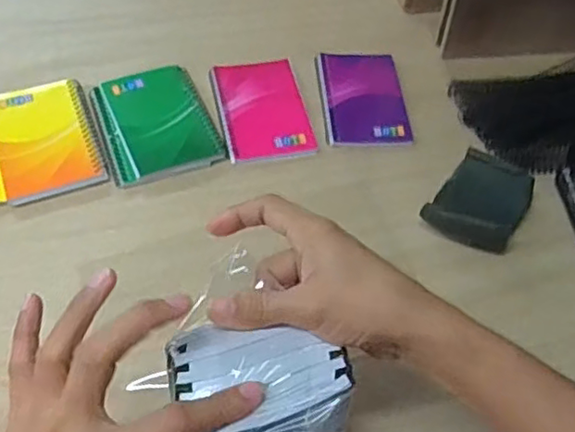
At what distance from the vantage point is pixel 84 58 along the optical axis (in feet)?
2.232

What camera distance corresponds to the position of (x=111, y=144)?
585 millimetres

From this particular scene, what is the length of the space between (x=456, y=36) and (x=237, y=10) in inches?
9.84

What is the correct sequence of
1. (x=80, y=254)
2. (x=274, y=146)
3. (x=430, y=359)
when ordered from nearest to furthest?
(x=430, y=359) → (x=80, y=254) → (x=274, y=146)

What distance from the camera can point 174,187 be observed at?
1.861ft

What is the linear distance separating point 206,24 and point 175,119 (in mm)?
162

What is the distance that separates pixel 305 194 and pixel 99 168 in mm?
185

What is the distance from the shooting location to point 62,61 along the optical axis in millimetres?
676

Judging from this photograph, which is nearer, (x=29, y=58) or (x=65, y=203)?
(x=65, y=203)

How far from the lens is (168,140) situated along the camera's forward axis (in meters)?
0.592

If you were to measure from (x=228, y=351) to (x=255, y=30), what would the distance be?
46.4 centimetres

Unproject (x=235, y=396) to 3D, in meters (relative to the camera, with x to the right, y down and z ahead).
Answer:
(-0.025, 0.087, 0.305)

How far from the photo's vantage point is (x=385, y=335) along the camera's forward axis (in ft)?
1.052

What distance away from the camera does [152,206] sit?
55.6 cm

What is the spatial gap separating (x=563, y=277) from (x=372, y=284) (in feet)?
0.907

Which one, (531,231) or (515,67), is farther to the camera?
(515,67)

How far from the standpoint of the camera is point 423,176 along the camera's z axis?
22.99 inches

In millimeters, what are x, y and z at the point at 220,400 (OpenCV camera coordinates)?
(-32, 88, 302)

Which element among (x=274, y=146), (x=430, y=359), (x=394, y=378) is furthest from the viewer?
(x=274, y=146)

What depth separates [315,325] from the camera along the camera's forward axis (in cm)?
32.8

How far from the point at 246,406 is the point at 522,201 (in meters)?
0.338

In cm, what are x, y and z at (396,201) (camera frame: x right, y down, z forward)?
(10.0, -1.4, 56.6)

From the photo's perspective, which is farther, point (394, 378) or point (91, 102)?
point (91, 102)
